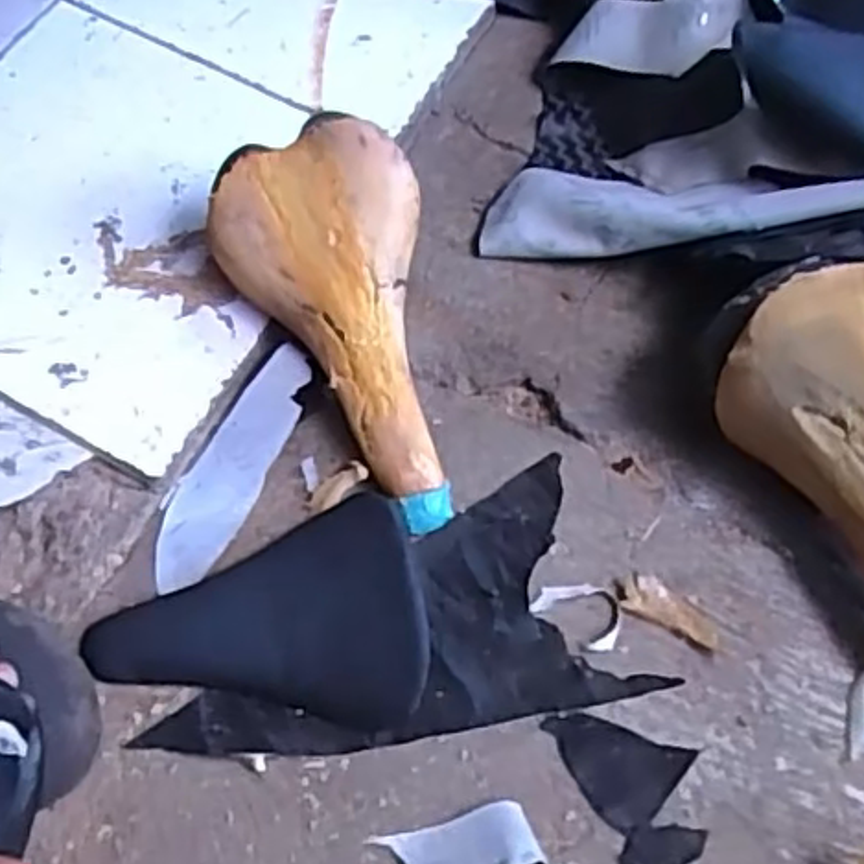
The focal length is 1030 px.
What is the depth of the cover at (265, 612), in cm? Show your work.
Edge pixels: (93, 677), (405, 524)
Physical size ≈ 18.8 cm
Apparent size = sqrt((405 - 93)^2 + (677 - 524)^2) = 347 px
Depth = focal length * physical size / apparent size = 1030 * 18.8 / 347 = 55.8 cm
